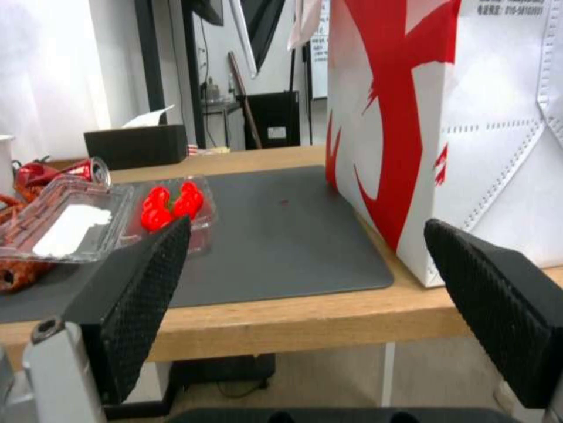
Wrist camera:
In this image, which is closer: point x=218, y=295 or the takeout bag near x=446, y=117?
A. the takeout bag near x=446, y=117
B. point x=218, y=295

A.

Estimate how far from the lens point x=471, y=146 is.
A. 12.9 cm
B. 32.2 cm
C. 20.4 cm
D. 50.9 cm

C.

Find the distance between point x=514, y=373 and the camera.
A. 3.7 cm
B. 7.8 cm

B.

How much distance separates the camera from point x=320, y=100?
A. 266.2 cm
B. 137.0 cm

A.

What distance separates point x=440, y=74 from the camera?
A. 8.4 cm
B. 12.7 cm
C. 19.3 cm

C.

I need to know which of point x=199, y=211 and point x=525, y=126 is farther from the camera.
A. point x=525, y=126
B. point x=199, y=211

B.

